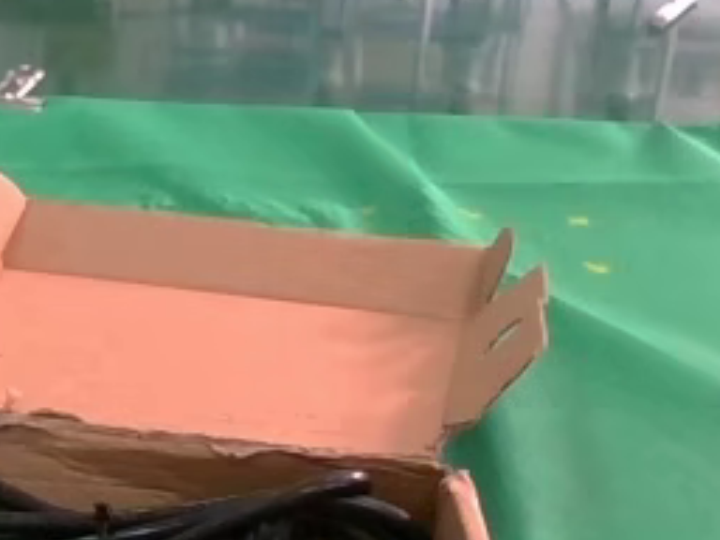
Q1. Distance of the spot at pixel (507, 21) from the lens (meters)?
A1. 3.46 meters

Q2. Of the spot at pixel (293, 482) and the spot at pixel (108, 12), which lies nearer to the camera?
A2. the spot at pixel (293, 482)

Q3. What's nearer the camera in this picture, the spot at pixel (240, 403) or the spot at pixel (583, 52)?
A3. the spot at pixel (240, 403)

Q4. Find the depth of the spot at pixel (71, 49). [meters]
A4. 3.16 meters

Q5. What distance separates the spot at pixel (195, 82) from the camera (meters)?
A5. 2.96 meters

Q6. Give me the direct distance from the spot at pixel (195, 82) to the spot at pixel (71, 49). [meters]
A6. 0.46 meters

